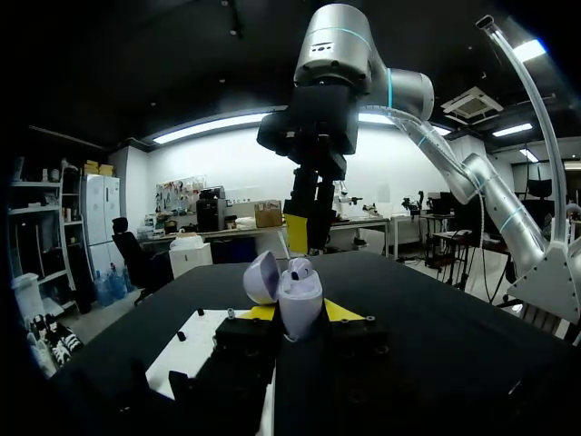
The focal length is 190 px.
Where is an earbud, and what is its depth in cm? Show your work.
Pixel: (300, 267)
Edge pixels: (289, 270), (311, 266)
Size in the image = √((311 - 289)² + (270 - 266)²) = 22 px
True size ≈ 1.4 cm
Depth = focal length · true size / size in the image = 190 · 1.4 / 22 = 12.1 cm
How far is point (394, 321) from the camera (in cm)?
24.5
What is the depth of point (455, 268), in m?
2.096
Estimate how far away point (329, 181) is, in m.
0.222
